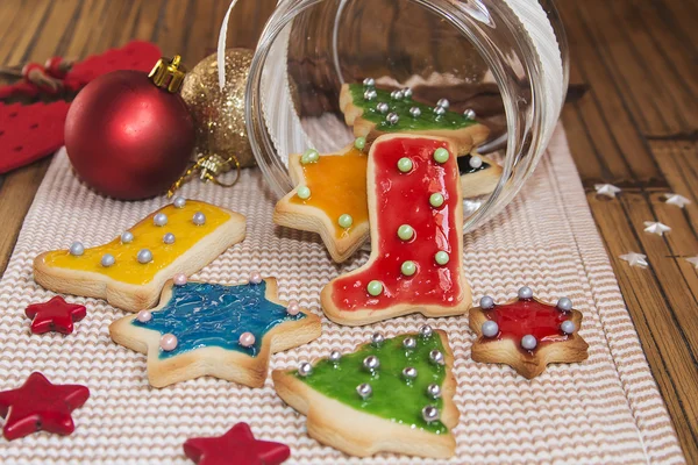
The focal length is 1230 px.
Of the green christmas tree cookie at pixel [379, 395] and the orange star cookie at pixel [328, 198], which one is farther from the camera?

orange star cookie

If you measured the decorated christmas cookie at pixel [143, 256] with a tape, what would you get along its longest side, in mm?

78

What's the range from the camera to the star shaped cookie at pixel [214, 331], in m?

0.421

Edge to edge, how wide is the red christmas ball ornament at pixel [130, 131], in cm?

6.1

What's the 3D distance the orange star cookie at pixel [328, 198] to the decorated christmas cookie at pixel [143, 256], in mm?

71

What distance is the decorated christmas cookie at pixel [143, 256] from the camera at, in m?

0.450

